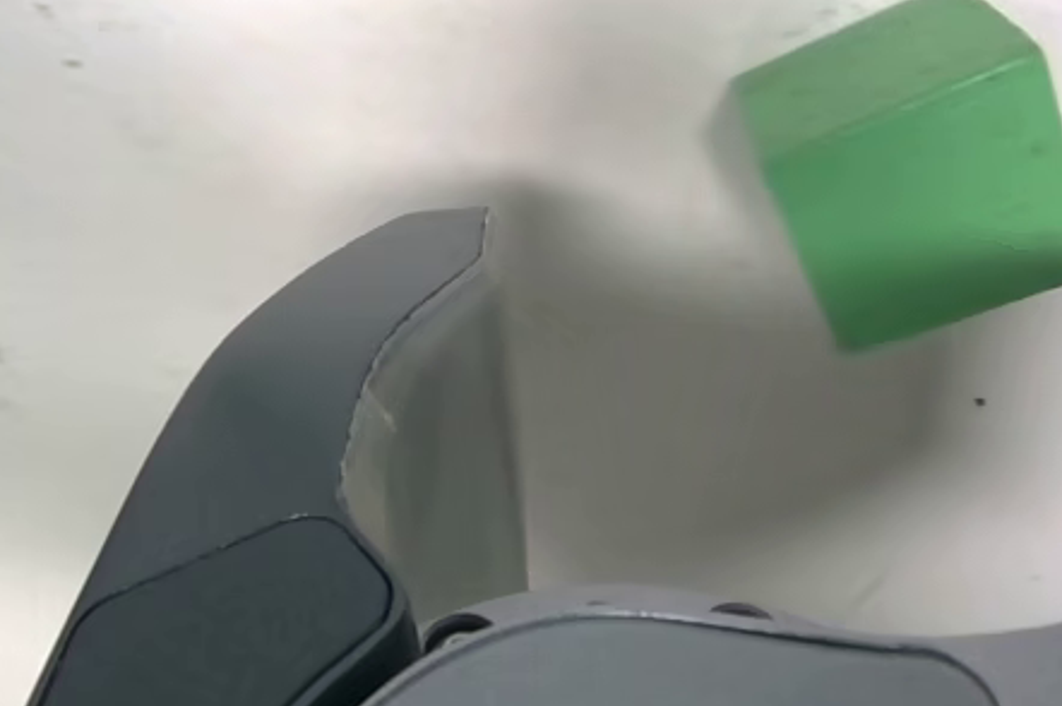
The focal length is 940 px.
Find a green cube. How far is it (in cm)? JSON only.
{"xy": [909, 133], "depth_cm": 13.2}
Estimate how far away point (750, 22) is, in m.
0.17
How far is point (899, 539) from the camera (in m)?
0.22
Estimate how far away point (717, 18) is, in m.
0.17
